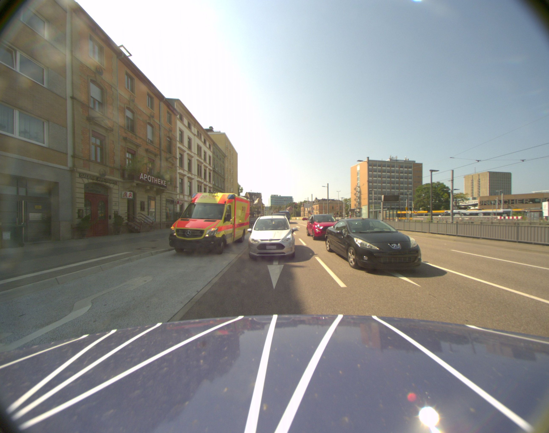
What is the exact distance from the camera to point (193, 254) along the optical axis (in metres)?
8.28

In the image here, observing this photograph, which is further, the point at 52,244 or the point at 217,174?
the point at 217,174

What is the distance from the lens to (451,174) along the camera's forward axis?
2390cm

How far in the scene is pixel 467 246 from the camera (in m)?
10.2

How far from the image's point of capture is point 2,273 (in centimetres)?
524

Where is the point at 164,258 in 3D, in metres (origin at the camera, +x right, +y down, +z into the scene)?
(-4.26, 1.53, 7.37)

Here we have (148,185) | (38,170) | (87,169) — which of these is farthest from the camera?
(148,185)

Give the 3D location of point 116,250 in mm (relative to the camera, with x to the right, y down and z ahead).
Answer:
(-7726, 1520, 9374)

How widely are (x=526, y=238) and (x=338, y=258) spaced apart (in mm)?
8784

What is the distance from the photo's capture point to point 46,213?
38.1ft

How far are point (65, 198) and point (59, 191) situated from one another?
1.73 feet

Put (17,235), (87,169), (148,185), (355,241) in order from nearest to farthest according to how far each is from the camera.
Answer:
(355,241)
(17,235)
(87,169)
(148,185)

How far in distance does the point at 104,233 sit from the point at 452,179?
36.7m

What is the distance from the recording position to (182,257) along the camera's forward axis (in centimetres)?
761

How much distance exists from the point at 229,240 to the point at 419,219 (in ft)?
135

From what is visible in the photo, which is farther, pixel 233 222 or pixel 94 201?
pixel 94 201

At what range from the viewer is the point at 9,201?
9.99 m

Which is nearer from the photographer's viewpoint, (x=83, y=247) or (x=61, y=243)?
(x=83, y=247)

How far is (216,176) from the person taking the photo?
41.9m

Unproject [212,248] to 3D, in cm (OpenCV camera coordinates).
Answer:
(-236, 114, 724)

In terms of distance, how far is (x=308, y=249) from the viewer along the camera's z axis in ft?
30.7

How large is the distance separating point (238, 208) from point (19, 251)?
385 inches

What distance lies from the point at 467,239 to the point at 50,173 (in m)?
24.6
